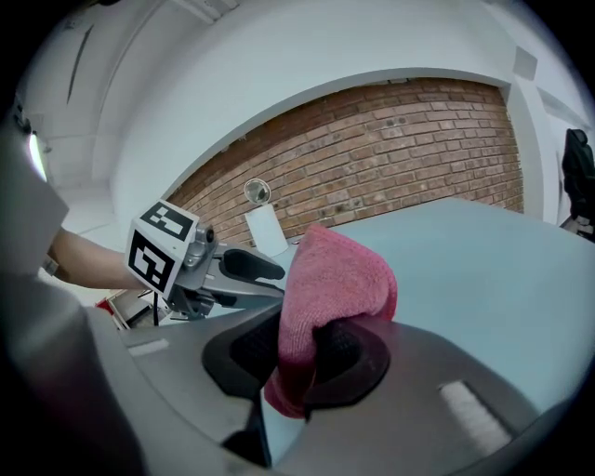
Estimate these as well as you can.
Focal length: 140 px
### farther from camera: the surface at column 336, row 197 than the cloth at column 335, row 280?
yes

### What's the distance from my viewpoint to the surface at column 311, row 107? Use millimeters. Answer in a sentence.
The surface at column 311, row 107 is at a depth of 575 mm.

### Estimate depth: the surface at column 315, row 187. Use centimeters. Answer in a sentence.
From the viewpoint of this photo, the surface at column 315, row 187 is 70.2 cm away.

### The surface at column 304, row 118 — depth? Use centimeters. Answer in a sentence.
Along the camera's viewing axis, the surface at column 304, row 118 is 60.4 cm out.

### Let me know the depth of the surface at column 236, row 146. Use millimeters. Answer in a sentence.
From the viewpoint of this photo, the surface at column 236, row 146 is 737 mm away.

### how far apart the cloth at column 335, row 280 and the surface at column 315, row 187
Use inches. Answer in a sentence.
Measured in 3D, the distance from the cloth at column 335, row 280 to the surface at column 315, row 187 is 26.7 in.

